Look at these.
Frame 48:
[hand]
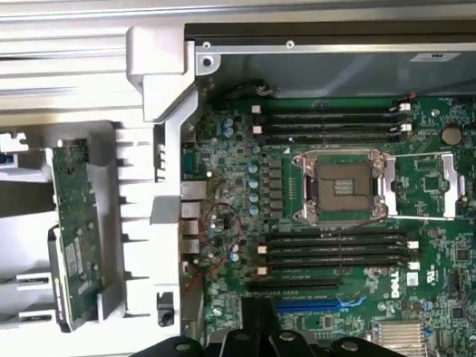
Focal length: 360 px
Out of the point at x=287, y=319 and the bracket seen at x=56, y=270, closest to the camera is the bracket seen at x=56, y=270.
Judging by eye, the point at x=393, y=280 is 36.3 cm from the camera.
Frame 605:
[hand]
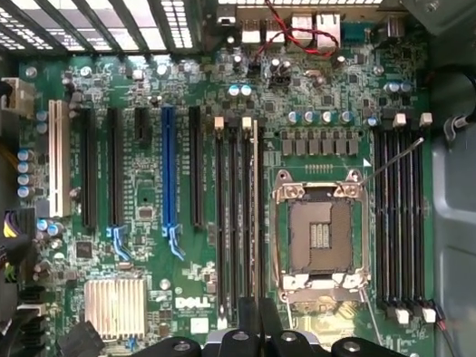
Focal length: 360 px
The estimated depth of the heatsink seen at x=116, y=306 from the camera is 26.7 cm.
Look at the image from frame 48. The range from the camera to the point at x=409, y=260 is 35.8 cm.
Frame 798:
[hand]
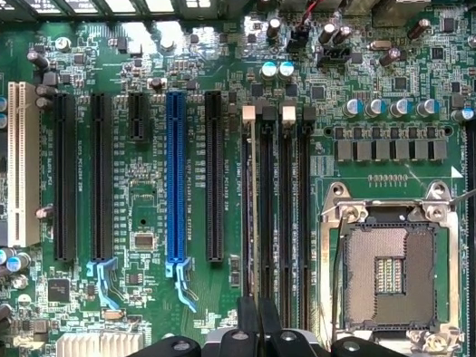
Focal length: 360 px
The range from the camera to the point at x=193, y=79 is 19.7 cm.
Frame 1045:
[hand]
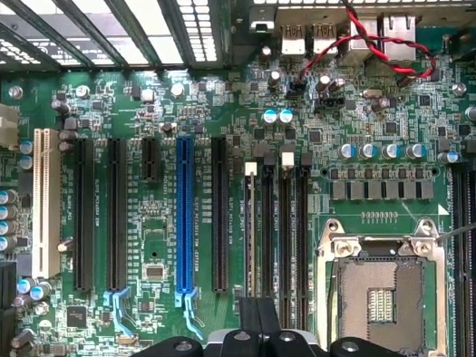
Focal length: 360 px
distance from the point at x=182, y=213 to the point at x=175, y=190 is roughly 1.7 cm
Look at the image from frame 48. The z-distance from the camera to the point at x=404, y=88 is 33.8 cm.
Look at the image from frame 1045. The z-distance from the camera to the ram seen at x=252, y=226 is 21.1 cm.
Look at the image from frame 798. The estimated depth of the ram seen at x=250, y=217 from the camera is 19.6 cm.
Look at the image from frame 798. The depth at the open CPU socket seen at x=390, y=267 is 19.7 cm.
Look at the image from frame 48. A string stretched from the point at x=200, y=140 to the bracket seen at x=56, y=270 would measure 17.4 cm.
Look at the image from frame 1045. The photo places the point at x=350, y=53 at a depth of 19.6 cm.
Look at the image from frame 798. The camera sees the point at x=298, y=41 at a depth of 18.9 cm.
